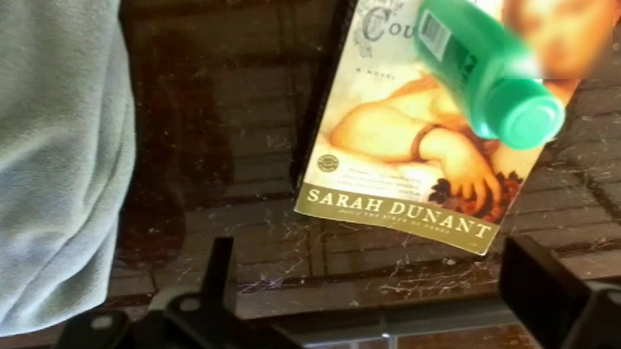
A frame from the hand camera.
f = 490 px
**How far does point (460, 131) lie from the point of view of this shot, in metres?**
0.289 m

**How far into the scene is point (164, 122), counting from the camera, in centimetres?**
29.4 cm

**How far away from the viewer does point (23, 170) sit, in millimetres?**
254 mm

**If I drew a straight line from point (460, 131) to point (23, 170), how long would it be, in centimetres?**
24.1 cm

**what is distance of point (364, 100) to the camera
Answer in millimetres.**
273 mm

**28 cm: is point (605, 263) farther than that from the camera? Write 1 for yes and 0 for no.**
1

